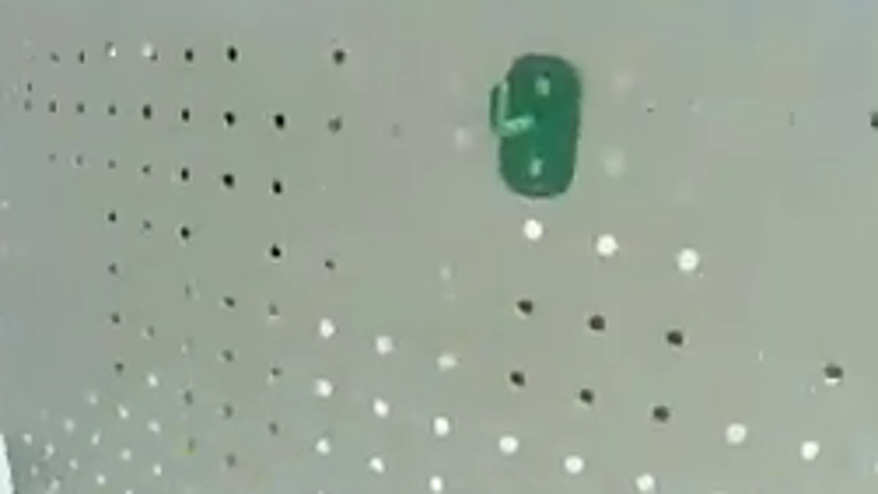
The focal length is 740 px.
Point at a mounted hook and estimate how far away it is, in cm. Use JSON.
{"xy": [536, 124], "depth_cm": 22.6}
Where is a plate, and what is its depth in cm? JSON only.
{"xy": [823, 478], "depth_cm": 20.3}
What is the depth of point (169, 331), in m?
0.329
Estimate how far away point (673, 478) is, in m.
0.228
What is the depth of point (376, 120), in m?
0.255
